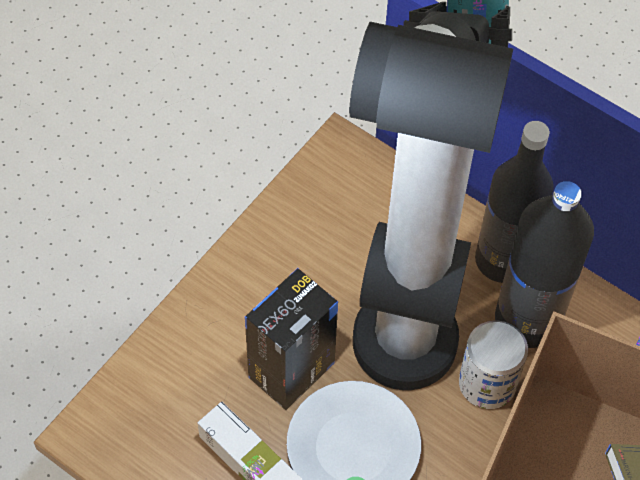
I want the one farther from the camera, the point at column 239, row 149 or the plate at column 353, row 435. point at column 239, row 149
For this image, determine the depth of the bottle at column 545, row 262. Give it in m. 1.66
How far is it from the can at column 492, row 364 over to the bottle at column 545, row 262 (m)? 0.15
For this image, determine the depth of the can at column 492, row 364. Give it in m. 1.71
Give me the depth of the point at column 348, row 410. Give it in m. 1.79
